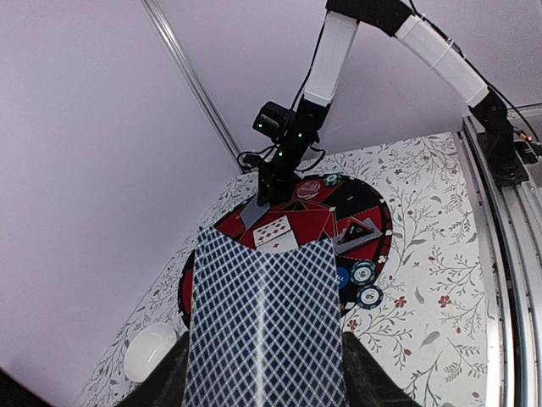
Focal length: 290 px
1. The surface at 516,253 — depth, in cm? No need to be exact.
30
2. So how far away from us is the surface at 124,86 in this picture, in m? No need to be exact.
0.67
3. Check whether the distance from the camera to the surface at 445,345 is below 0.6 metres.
Yes
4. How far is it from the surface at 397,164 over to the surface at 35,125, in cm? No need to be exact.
81
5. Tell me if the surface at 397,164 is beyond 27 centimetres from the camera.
Yes
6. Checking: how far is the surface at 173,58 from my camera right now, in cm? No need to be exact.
82
